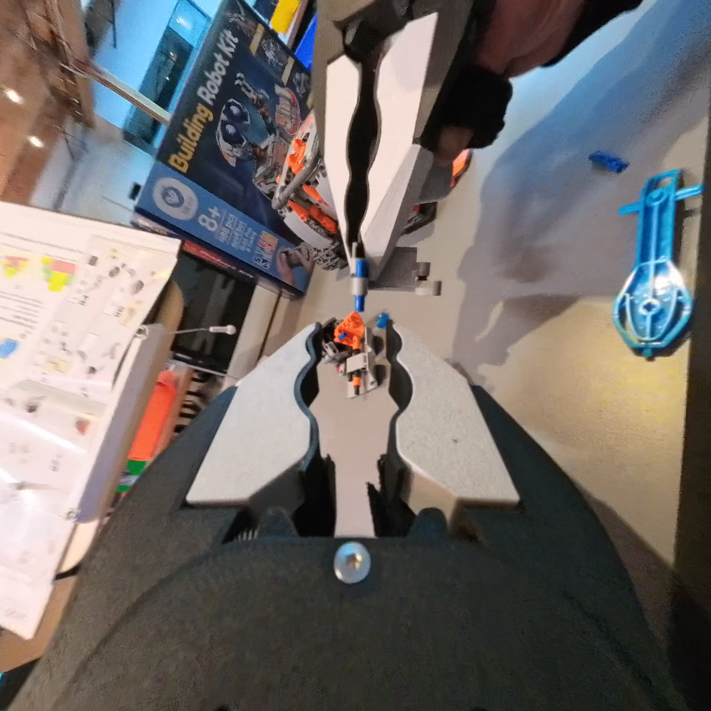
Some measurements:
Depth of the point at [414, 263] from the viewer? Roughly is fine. 16 cm
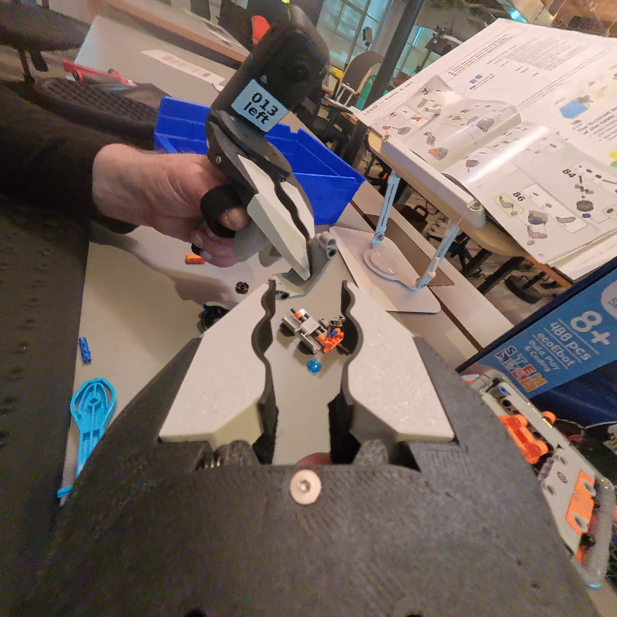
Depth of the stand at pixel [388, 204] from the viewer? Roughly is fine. 47 cm
